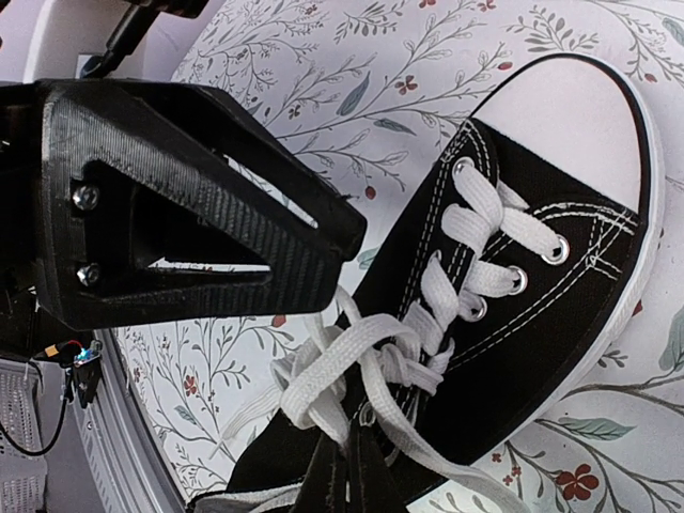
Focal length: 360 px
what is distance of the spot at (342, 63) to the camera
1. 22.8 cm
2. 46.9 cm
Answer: 1
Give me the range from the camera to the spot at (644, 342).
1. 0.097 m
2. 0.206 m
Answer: 1
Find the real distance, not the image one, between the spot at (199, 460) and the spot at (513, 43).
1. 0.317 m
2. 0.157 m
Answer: 1
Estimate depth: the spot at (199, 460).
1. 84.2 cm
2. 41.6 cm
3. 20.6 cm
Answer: 3
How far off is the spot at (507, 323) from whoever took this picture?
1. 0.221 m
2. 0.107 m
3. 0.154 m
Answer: 2
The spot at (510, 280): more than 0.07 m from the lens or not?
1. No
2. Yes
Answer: 2
